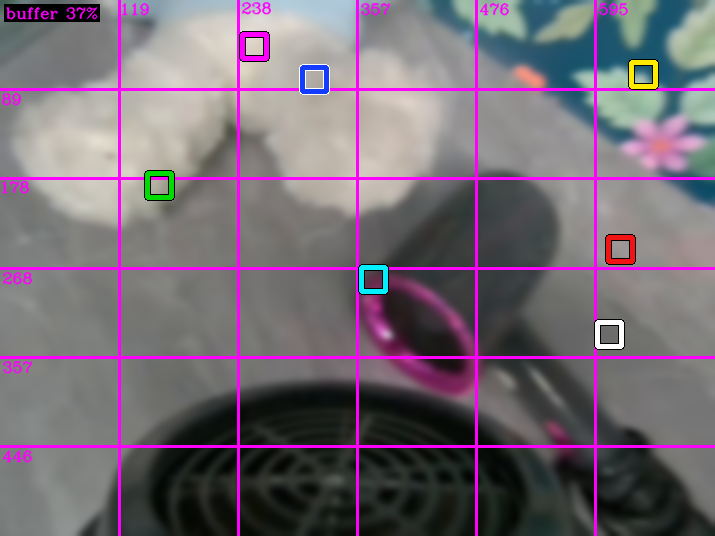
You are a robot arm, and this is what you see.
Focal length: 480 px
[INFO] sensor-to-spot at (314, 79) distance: 19.8 cm
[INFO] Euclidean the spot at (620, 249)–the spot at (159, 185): 36.0 cm
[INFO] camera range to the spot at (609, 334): 36.4 cm
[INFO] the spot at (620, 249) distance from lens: 40.4 cm
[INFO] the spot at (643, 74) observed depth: 40.9 cm
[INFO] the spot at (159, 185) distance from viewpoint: 23.0 cm
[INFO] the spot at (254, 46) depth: 24.2 cm
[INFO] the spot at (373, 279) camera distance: 24.8 cm
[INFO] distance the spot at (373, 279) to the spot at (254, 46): 12.9 cm
